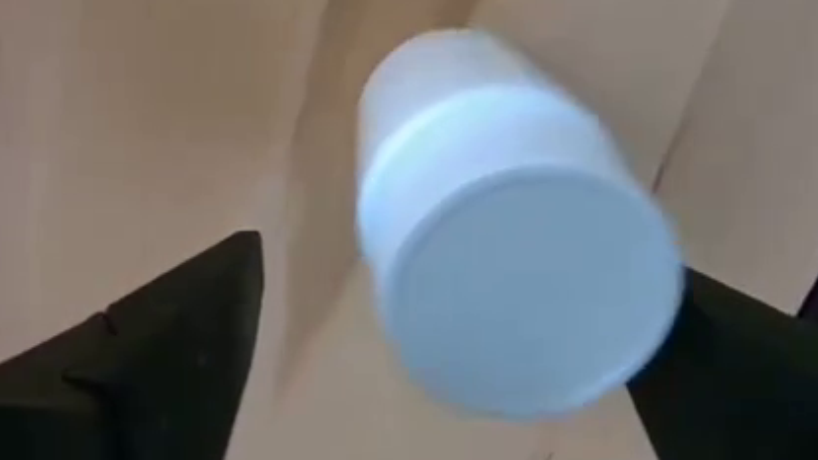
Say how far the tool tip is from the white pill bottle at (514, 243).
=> About 3.7 centimetres.
